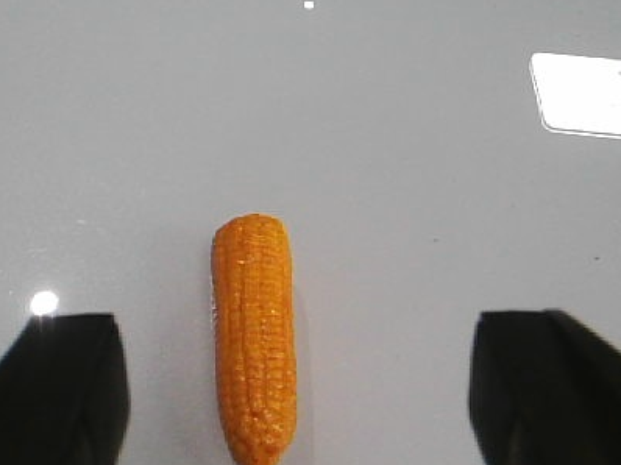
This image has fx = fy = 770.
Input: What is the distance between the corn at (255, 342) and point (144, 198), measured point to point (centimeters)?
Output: Roughly 14.1 centimeters
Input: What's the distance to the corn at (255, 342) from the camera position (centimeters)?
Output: Roughly 37.8 centimeters
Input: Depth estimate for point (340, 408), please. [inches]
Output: Roughly 16.0 inches
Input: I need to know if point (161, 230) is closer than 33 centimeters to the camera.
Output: No
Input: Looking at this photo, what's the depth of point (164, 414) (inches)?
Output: Roughly 15.5 inches
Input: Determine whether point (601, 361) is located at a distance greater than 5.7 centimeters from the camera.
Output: Yes
